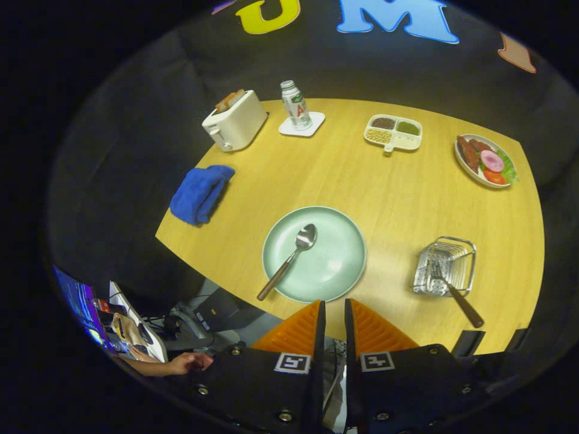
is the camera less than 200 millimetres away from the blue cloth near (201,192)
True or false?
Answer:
False
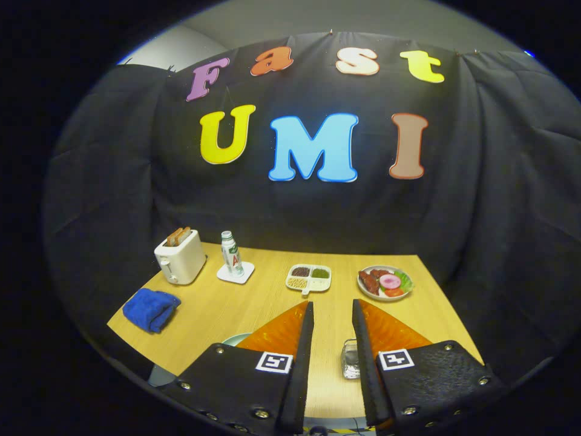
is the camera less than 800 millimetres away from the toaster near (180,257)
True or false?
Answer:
True
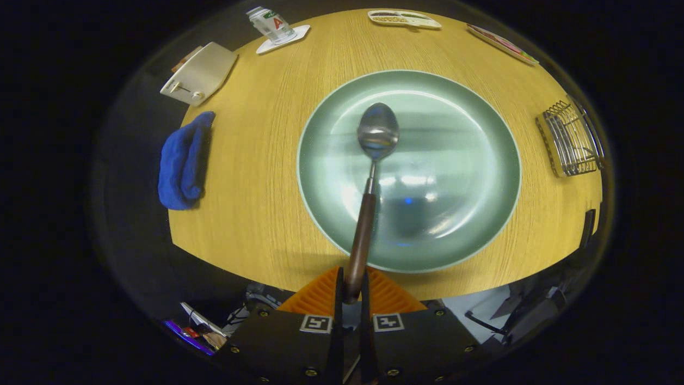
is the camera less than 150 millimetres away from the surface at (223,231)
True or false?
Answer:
False
